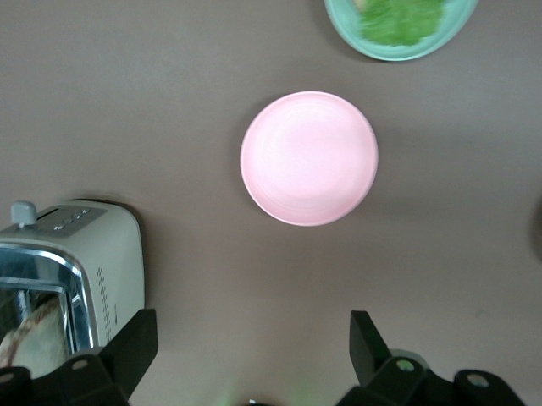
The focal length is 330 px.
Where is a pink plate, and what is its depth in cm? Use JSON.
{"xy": [309, 150], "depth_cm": 49.8}
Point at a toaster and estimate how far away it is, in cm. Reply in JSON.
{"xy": [72, 254], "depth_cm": 37.6}
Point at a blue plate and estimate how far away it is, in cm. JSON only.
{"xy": [343, 13], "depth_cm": 43.4}
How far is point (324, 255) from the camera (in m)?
0.557
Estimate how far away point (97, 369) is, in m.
0.103
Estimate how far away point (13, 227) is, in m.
0.404
